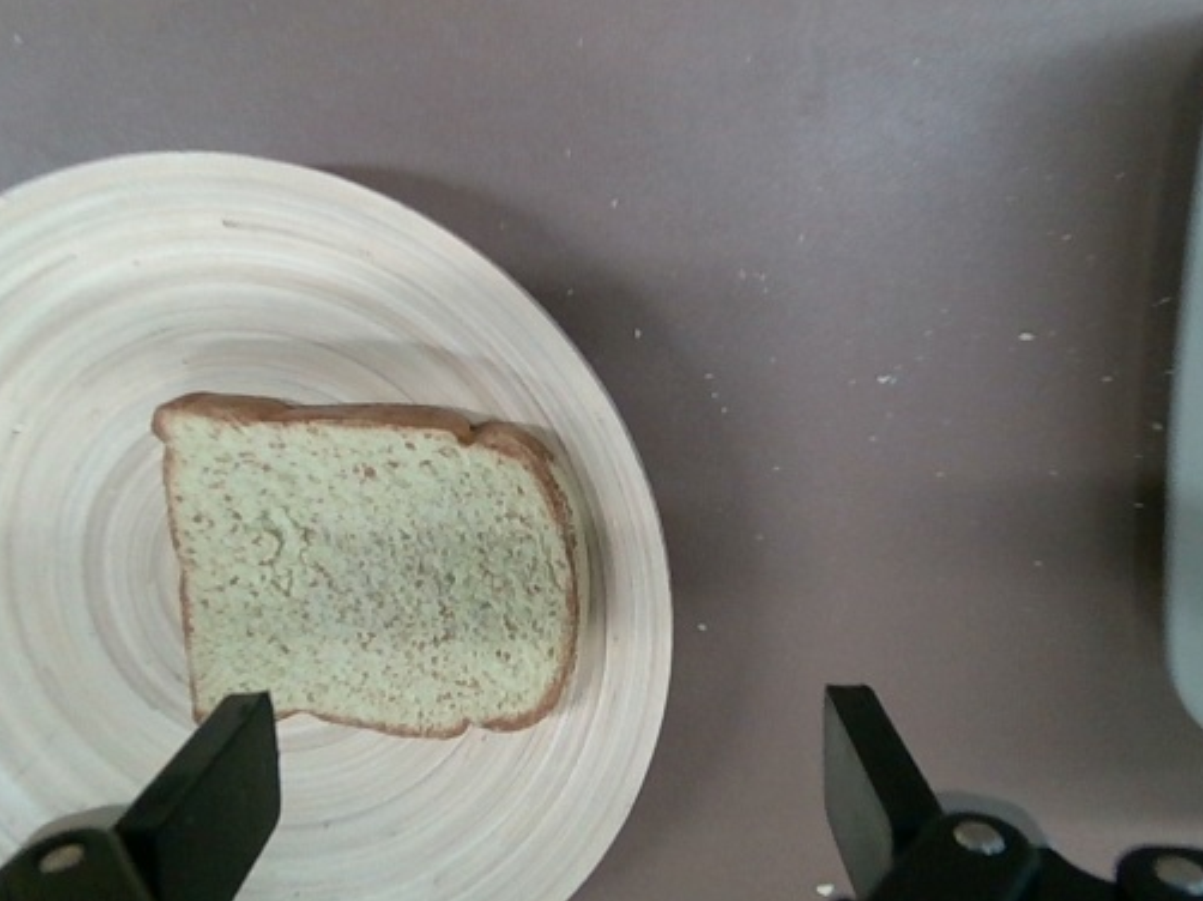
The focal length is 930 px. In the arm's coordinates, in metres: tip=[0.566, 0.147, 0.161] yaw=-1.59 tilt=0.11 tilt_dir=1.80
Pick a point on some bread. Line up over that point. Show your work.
Bread: pixel (372, 569)
Where the gripper would land: (616, 502)
Offset right in the picture ≈ -0.080 m
Offset up in the picture ≈ -0.024 m
Picture right, in the arm's axes = (cos(yaw), sin(yaw)) = (cos(-1.59), sin(-1.59)) = (-0.019, -1.000)
Picture up, in the arm's axes = (-sin(yaw), cos(yaw)) = (1.000, -0.019)
Move = offset right · picture right + offset up · picture up = -0.080 · (-0.019, -1.000) + (-0.024) · (1.000, -0.019) = (-0.022, 0.080) m
Goal = tip + move = (0.566, 0.147) + (-0.022, 0.080) = (0.544, 0.227) m
Length of the move = √((-0.022)² + 0.080²) = 0.083 m
Lined up to begin with (within 0.02 m)? 0.083 ≥ 0.02, so no
